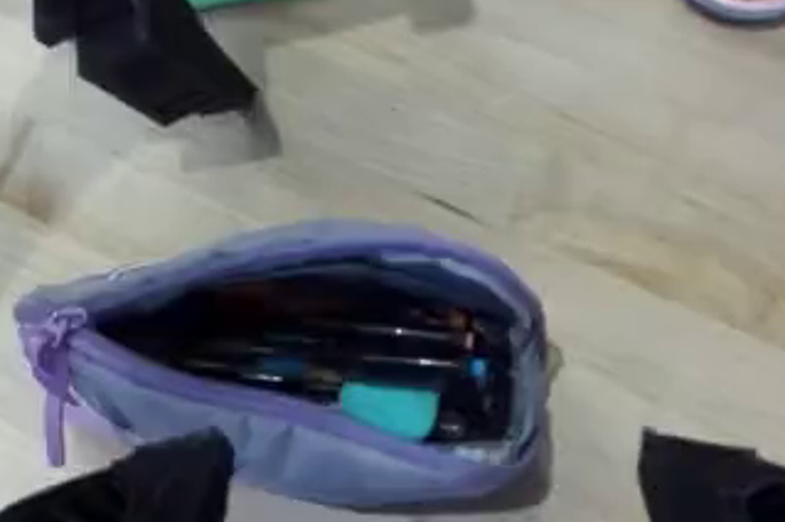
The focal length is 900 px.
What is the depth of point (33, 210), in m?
0.444
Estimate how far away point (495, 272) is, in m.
0.311
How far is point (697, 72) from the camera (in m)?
0.427
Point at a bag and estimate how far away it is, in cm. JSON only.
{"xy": [313, 456], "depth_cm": 31.8}
